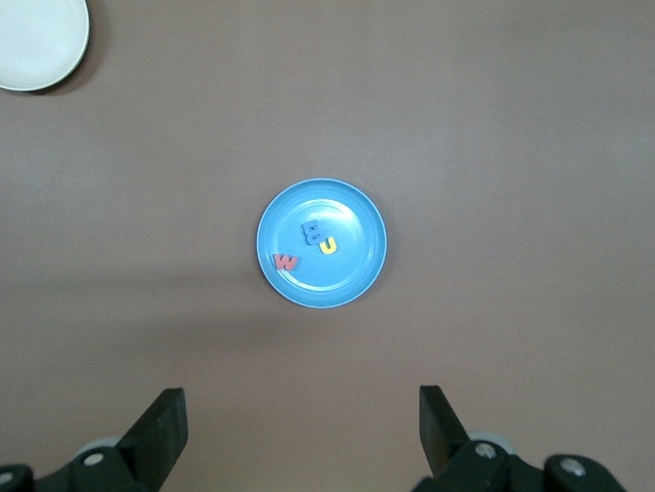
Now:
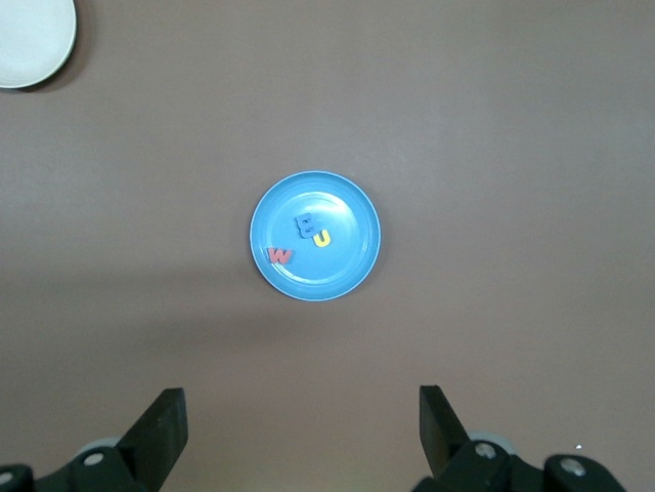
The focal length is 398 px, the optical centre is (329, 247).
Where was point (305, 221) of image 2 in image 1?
[312, 228]
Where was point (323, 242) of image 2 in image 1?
[330, 249]
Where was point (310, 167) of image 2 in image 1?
[318, 174]
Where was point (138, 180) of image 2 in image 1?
[146, 185]
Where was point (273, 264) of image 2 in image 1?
[279, 271]
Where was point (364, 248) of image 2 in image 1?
[370, 256]
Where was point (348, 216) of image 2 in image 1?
[354, 224]
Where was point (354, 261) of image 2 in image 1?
[360, 269]
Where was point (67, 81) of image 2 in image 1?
[77, 85]
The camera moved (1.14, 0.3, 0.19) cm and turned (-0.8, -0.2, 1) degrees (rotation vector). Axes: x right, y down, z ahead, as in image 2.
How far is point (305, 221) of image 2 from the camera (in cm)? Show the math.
In image 1: (312, 228)
Lens distortion: small
Corrected for the turn = (312, 228) rotated by (0.8, 0.2, -1) degrees = (313, 223)
Shift in x = 313 - 305 = 8 px, too small to triangulate
Depth ≈ 61.2 cm
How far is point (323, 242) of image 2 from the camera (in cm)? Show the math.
In image 1: (330, 249)
Lens distortion: small
Corrected for the turn = (330, 249) rotated by (0.8, 0.2, -1) degrees = (331, 243)
Shift in x = 331 - 323 = 8 px, too small to triangulate
Depth ≈ 61.7 cm
